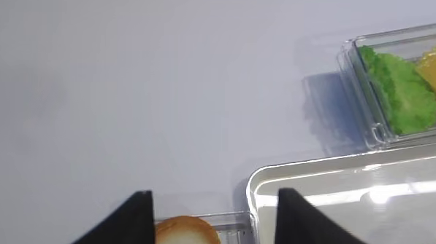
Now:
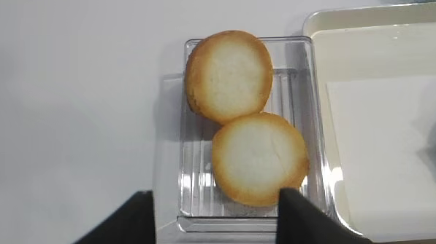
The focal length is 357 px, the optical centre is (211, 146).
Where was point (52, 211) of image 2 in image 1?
out of view
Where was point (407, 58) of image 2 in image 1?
[348, 206]
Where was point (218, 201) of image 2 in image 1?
out of view
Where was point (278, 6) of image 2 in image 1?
[224, 151]
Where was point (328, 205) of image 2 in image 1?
out of view
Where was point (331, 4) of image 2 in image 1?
[274, 147]
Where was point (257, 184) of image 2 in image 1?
out of view
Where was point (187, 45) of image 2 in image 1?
hidden
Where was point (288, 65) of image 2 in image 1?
[237, 220]
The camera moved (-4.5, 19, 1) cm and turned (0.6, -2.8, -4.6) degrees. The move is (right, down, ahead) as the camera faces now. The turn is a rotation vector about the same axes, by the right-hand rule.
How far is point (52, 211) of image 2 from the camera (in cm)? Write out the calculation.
Same point in image 1: out of view, so can't triangulate
Depth by eye ≈ 37.3 cm
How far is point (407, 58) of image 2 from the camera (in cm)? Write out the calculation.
Same point in image 1: (348, 206)
Lens distortion: small
Without the rotation = (348, 206) rotated by (-0.6, 2.8, 4.6) degrees = (363, 223)
Disparity in y = 223 - 58 = 165 px
Pixels from centre = 223 - 146 = 77 px
Depth = (focal length * move down - pixels from centre * move ahead) / disparity = (357 * 19 - 77 * 1) / 165 = (6783 - 77) / 165 = 6706 / 165 = 40.6 cm
